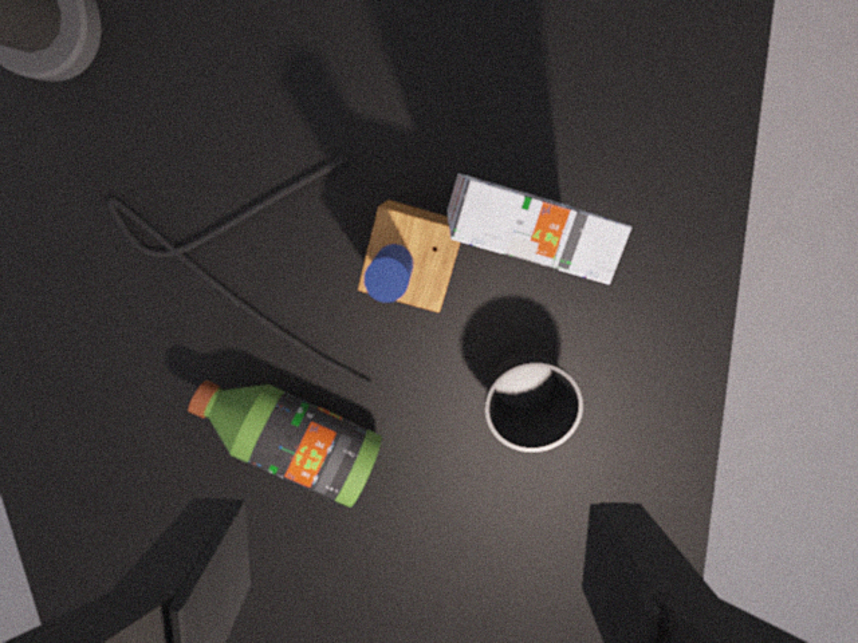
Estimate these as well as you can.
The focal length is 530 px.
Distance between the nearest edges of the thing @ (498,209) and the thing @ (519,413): 8.9 cm
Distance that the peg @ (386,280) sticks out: 6.0 cm
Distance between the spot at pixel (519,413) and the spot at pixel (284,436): 20.7 cm
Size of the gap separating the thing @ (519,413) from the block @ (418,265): 7.5 cm
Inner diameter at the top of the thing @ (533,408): 7.3 cm
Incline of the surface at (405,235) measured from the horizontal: 0 deg
